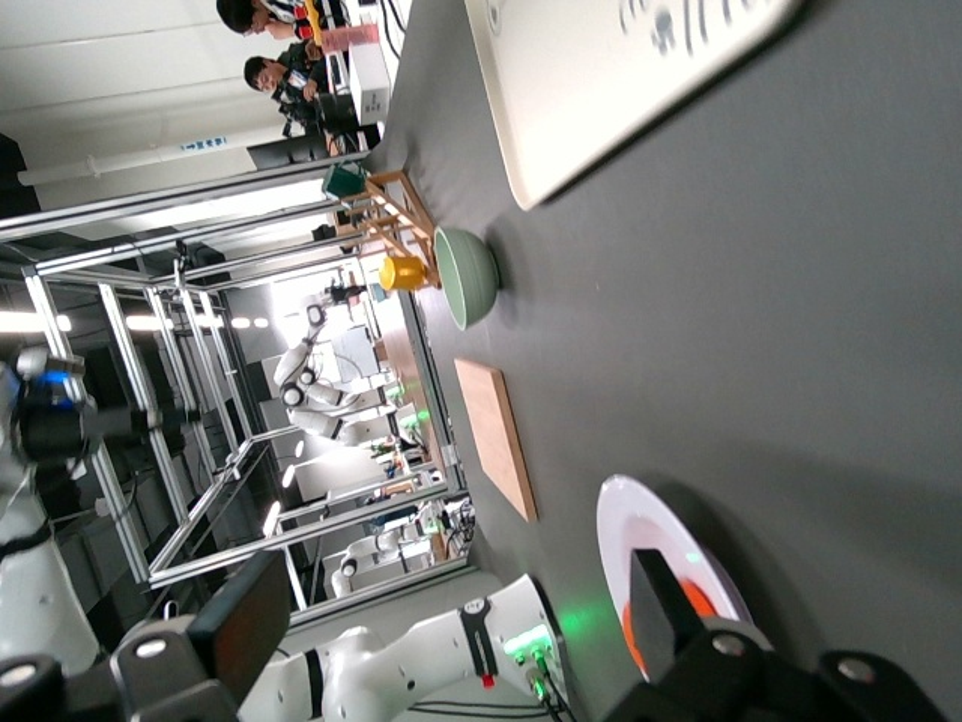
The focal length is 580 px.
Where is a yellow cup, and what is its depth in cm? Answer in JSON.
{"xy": [402, 271], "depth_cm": 110.6}
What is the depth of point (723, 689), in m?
0.093
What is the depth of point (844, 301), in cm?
23.3
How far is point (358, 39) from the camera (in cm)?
113.0
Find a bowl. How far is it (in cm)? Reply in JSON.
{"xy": [466, 262], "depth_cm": 69.8}
